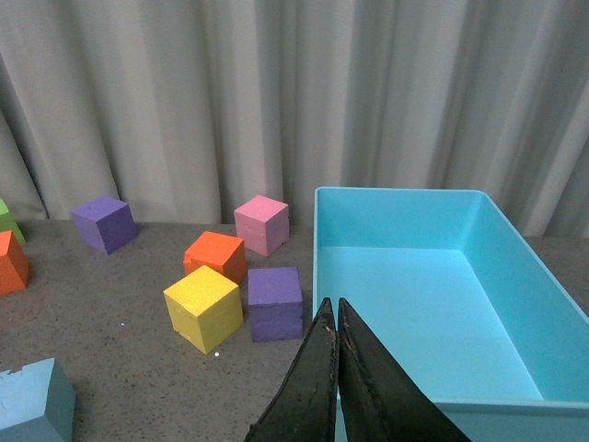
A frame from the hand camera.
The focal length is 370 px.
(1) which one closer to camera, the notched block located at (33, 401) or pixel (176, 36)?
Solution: The notched block located at (33, 401)
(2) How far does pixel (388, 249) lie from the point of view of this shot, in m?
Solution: Roughly 0.572m
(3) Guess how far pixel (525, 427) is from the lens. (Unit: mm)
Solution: Roughly 262mm
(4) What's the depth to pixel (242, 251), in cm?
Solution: Roughly 48.6cm
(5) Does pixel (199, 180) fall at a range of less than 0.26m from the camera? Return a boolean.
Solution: False
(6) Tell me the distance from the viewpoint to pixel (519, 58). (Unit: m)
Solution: Roughly 0.511m
